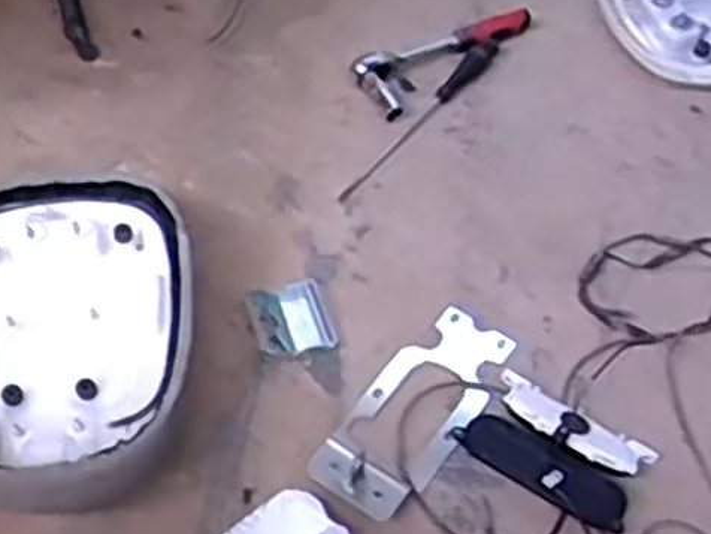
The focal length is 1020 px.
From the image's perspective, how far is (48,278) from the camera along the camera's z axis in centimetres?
100.1

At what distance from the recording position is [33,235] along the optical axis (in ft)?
3.358

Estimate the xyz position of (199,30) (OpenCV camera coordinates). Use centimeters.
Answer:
(-21.2, -31.6, 138.5)

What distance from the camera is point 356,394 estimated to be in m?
1.027

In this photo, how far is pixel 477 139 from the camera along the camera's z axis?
1284mm

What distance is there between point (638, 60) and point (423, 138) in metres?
0.335

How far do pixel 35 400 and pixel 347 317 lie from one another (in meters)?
0.337

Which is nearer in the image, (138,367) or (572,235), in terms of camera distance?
(138,367)

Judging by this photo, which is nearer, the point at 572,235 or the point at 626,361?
the point at 626,361

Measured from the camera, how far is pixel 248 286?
108.3 cm

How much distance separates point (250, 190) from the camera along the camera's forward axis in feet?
3.840

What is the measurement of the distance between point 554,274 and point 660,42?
0.450 meters

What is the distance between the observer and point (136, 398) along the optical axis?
905 mm

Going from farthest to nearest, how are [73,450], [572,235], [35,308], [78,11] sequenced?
1. [78,11]
2. [572,235]
3. [35,308]
4. [73,450]

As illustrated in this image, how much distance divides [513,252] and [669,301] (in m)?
0.172

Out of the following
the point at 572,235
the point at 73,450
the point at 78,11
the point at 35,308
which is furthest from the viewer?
the point at 78,11

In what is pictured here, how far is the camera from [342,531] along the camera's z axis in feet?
2.968

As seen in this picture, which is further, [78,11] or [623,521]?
[78,11]

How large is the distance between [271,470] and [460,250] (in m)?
0.356

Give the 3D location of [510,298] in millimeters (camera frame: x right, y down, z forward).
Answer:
(165, 35, 1130)

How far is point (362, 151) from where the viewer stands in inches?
49.34

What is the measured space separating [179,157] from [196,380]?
33.6 centimetres

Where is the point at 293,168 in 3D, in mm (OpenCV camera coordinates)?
(-75, -114, 1205)
